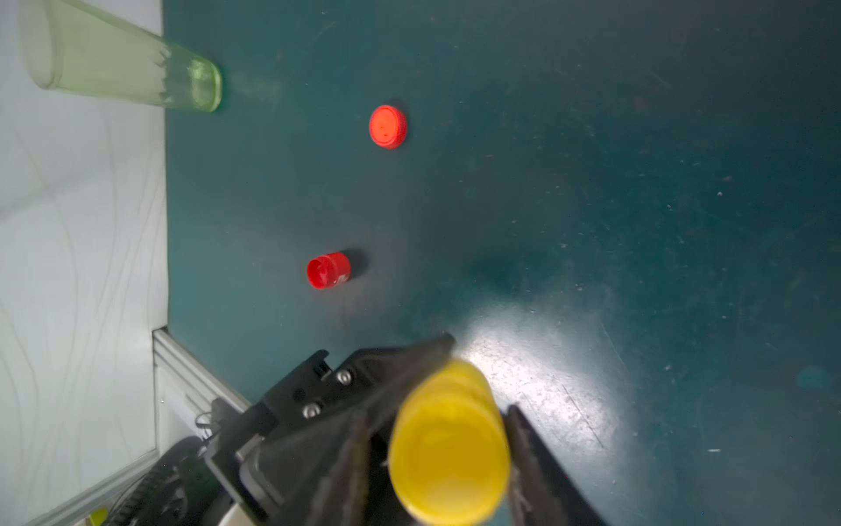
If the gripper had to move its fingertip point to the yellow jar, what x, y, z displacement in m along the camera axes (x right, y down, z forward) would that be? [0.011, 0.001, -0.019]
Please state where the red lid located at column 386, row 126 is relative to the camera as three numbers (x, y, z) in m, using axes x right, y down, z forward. [-0.037, -0.110, 0.267]
